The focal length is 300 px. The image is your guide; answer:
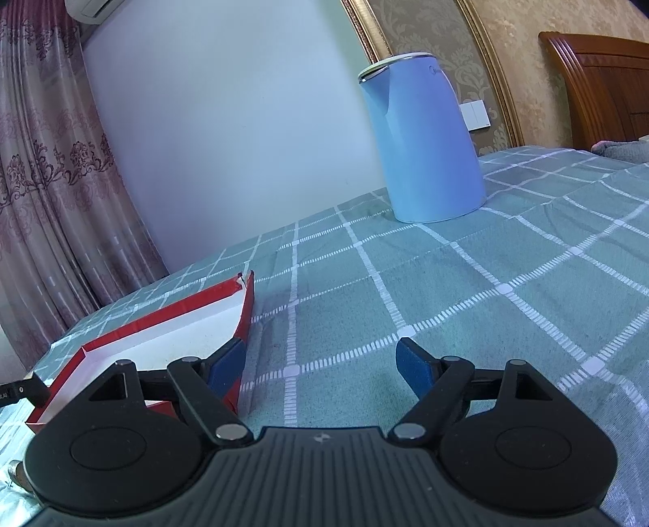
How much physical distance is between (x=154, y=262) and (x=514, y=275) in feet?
4.935

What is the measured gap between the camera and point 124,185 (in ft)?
4.021

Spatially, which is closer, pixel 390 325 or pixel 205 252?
pixel 390 325

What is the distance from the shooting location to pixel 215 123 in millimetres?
1049

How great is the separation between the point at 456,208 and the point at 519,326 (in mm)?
239

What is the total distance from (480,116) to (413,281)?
0.808m

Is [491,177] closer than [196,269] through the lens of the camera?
Yes

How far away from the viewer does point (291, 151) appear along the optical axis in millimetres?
1052

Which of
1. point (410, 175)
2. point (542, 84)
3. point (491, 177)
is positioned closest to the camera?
point (410, 175)

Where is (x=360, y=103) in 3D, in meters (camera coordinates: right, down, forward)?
(0.139, -0.575, 0.925)

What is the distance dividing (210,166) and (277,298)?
3.242 ft

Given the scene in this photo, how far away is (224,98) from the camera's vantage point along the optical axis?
0.999 meters

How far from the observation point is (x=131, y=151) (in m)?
1.145

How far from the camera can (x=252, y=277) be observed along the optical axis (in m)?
0.343

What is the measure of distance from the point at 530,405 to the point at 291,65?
1.158 meters

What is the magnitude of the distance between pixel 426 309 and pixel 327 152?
0.925 meters

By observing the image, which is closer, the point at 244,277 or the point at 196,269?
the point at 244,277

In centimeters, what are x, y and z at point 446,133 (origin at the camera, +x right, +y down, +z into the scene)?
(16.3, -17.7, 34.0)

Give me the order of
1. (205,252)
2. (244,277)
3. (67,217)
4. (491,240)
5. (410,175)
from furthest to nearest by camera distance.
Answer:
(205,252) → (67,217) → (410,175) → (244,277) → (491,240)

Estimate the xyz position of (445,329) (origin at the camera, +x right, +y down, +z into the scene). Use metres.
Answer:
(0.088, 0.042, 0.199)

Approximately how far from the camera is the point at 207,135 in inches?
42.25

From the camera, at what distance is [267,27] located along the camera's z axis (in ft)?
2.777

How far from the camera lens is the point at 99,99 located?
3.393ft
